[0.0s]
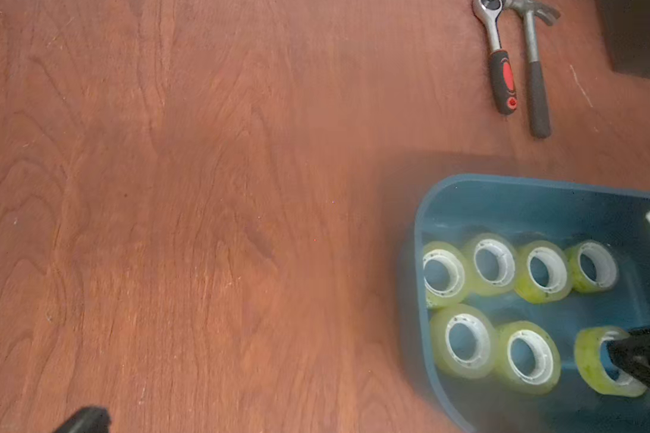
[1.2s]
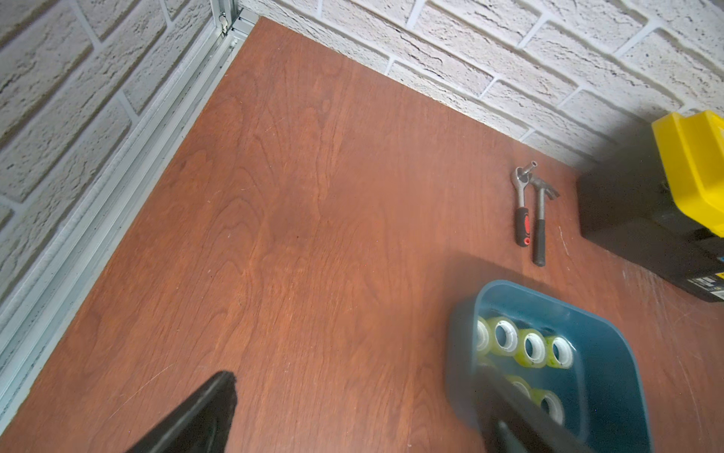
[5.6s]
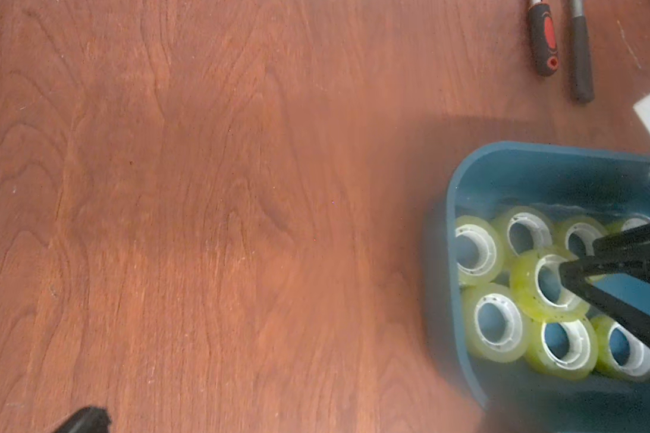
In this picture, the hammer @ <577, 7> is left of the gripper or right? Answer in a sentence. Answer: The hammer @ <577, 7> is positioned to the gripper's right.
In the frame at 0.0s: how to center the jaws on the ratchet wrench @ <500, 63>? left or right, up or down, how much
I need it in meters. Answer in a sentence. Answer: Before approaching the ratchet wrench @ <500, 63>, the arm must first move 0.202 meters to the right and 0.009 meters up.
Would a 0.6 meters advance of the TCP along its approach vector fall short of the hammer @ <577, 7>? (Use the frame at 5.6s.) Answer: Nope
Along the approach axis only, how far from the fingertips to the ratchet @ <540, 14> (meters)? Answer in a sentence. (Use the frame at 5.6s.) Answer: Ignoring sideways offset, the ratchet @ <540, 14> is ahead of the fingertips along the gripper's pointing direction by 0.332 meters.
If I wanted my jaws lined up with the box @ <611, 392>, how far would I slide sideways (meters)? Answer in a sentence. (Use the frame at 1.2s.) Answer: The left/right gap between the gripper fingers and the box @ <611, 392> measures 0.334 meters to the right.
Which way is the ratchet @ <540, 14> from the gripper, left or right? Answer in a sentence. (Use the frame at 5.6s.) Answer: To grasp the ratchet @ <540, 14>, the jaws have to slide right.
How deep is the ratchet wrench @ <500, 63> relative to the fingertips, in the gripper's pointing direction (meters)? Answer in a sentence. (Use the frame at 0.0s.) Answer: Along the gripper's pointing direction, the ratchet wrench @ <500, 63> lies ahead of the fingertips by 0.354 meters.
